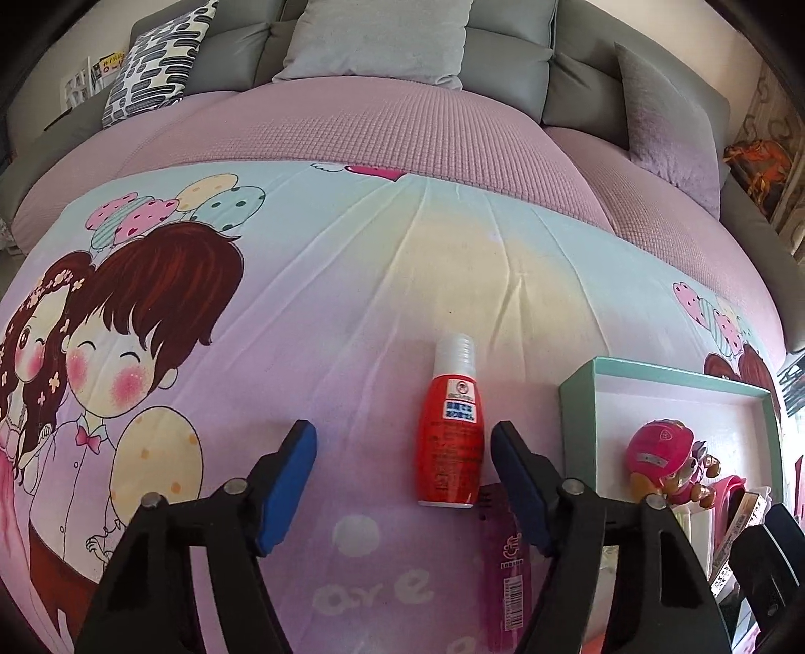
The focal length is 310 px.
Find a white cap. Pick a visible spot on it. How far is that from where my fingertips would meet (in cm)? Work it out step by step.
Where the fingertips would meet: pixel (400, 426), depth ≈ 13.1 cm
White cap: pixel (455, 357), depth ≈ 13.2 cm
Ahead = object depth - fingertip depth = 13.2 - 13.1 = 0.1 cm
Right of the fingertips ≈ 2.4 cm
Down from the fingertips ≈ -3.0 cm
Distance = √(ahead² + right² + down²) = √(0.1² + 2.4² + (-3.0)²) = 3.8 cm
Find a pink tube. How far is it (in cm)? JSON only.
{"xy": [503, 569], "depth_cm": 9.4}
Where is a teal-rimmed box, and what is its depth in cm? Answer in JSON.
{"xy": [578, 388], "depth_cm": 12.4}
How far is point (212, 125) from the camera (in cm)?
31.2
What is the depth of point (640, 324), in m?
0.178
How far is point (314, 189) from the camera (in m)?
0.205
